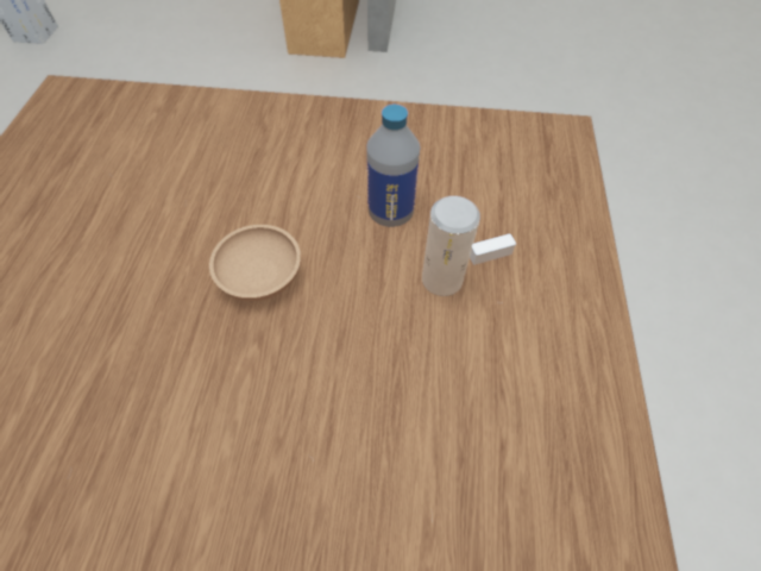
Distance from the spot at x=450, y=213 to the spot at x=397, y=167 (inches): 4.3
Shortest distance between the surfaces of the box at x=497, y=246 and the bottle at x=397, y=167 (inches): 3.9
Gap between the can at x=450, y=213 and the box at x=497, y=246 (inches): 0.9
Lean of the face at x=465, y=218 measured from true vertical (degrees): 89
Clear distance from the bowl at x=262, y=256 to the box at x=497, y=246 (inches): 8.7
